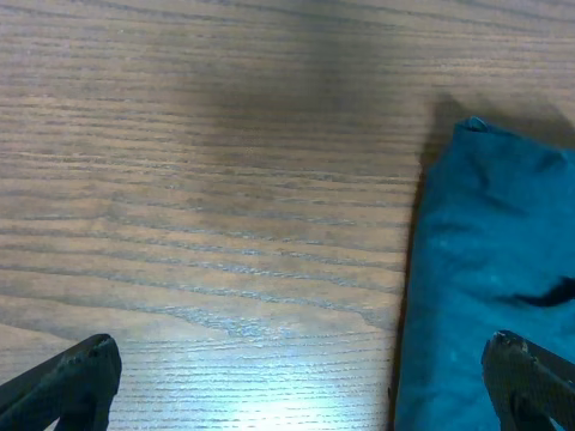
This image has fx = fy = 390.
Give the distance from the end effector fingertips to the garment seen at (548, 244). Measure in centimetres.
17.0 cm in a straight line.
